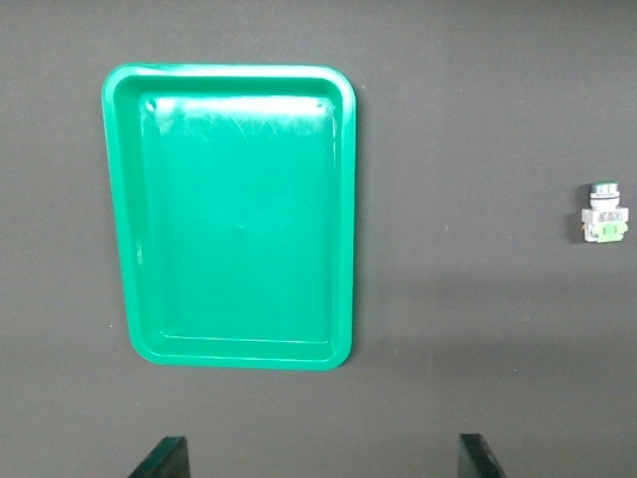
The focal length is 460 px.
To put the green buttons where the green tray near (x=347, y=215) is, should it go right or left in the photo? left
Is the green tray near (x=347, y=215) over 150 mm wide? yes
